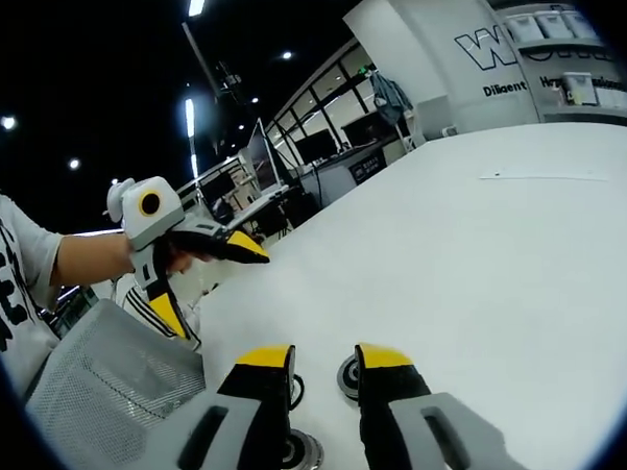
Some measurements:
What distance separates the point at <366, 108> from the camera? No need to be exact. -> 315 centimeters
What distance separates the point at <336, 156> from the camera? No need to be exact. -> 249 centimeters
What distance separates the point at <209, 326> from the camera? No need to be exact. -> 36 centimeters
What distance separates the point at <224, 367> from the camera? No need to be exact. -> 24 centimeters
What distance separates the point at <322, 363> from the camera? No need to be exact. -> 18 centimeters
What distance separates the point at <398, 165> from the camera? No need to be exact. -> 76 centimeters
Give the depth of the point at <318, 118> relative to the camera. No need to be exact. -> 400 centimeters
What's the 3D distance the point at <366, 108> to the point at <336, 156>? No need to be exact. -> 146 centimeters
